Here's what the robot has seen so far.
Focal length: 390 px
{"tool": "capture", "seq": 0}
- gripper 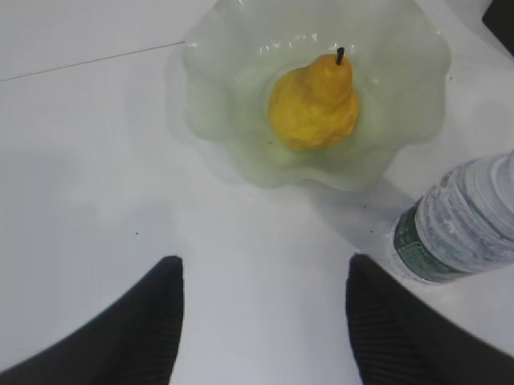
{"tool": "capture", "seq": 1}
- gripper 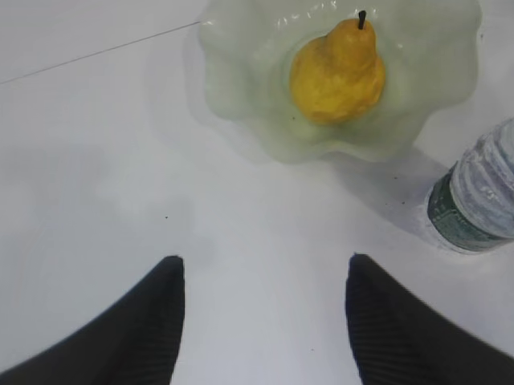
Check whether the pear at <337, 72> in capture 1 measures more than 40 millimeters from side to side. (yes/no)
yes

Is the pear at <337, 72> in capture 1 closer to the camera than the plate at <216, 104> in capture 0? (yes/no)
yes

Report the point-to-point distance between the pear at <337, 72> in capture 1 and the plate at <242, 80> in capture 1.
96 millimeters

